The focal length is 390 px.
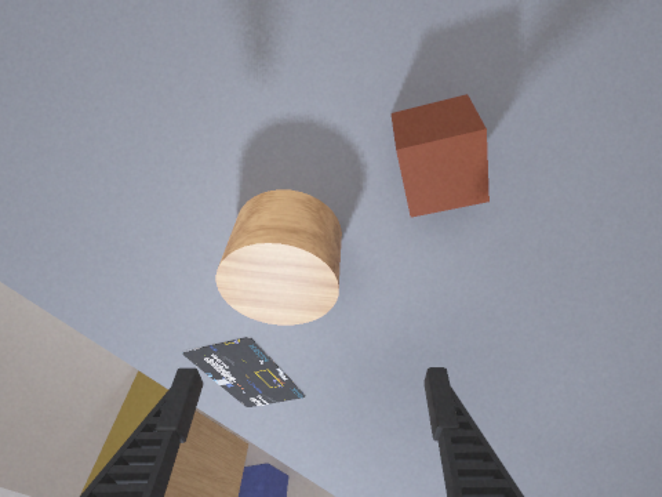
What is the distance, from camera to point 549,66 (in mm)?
132

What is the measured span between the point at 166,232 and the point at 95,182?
36 millimetres

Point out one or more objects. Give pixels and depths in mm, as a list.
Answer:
- block (442, 155): 126 mm
- card (244, 372): 283 mm
- cylinder (282, 258): 154 mm

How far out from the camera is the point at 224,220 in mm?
189

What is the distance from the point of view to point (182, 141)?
0.532 feet

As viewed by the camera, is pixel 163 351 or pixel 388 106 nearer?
pixel 388 106

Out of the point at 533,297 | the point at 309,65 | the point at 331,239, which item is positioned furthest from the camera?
the point at 533,297

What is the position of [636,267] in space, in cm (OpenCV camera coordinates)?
(16.3, 1.0, 19.4)

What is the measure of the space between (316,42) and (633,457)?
0.478 metres

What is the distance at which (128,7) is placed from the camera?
13.1cm

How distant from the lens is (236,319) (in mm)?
242

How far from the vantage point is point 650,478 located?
40.4cm

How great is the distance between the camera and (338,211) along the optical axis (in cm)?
18.1

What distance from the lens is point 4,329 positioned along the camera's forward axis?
195.4cm

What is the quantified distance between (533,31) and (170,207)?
16.4 centimetres

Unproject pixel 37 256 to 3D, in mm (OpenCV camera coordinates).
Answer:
(-153, 4, 213)

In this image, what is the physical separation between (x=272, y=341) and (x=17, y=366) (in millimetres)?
2597

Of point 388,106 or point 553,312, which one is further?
point 553,312
